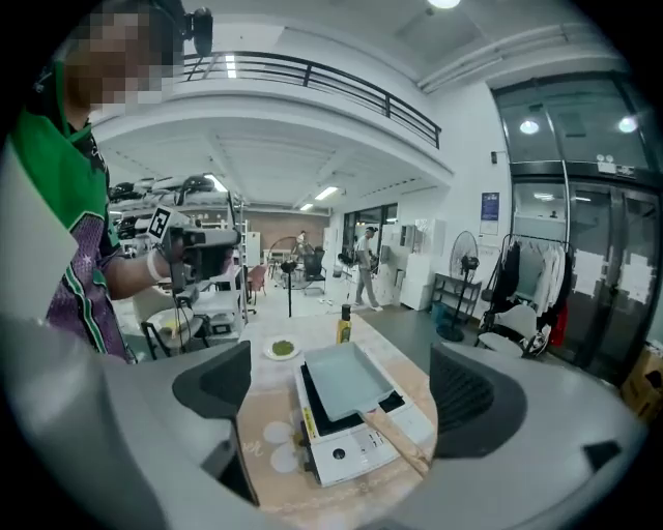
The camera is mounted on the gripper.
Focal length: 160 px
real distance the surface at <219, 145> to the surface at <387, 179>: 3.57m
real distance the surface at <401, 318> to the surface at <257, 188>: 5.36m
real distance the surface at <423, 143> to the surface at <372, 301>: 3.13m
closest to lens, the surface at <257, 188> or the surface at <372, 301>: the surface at <372, 301>
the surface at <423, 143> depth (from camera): 1.90m
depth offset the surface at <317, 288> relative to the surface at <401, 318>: 2.11m
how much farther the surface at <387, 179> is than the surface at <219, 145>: 1.63m
